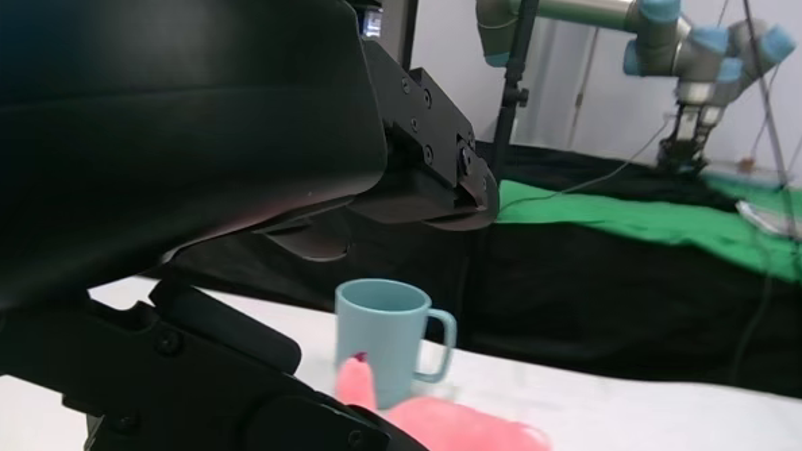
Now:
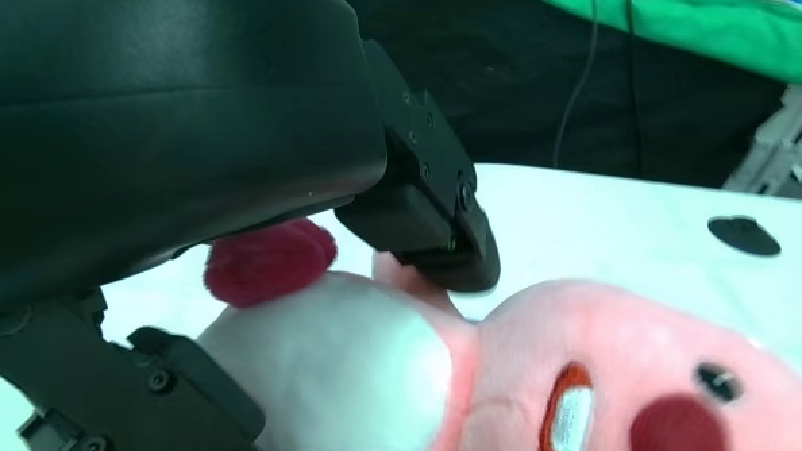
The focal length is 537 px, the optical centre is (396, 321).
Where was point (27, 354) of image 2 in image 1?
on the gripper
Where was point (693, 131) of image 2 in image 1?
out of view
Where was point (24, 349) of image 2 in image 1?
on the gripper
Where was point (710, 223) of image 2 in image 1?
out of view
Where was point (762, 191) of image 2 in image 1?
out of view
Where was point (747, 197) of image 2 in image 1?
out of view
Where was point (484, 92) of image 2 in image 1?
[666, 322]
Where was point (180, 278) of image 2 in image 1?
out of view
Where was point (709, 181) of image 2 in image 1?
out of view
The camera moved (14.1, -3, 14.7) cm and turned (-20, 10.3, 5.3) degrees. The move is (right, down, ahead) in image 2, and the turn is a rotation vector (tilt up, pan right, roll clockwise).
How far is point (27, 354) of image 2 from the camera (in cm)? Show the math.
Match in image 1: it moves with the camera, so can't triangulate
Estimated depth ≈ 7.8 cm
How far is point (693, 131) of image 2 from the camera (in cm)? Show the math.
Match in image 1: out of view, so can't triangulate
Estimated depth ≈ 72.1 cm
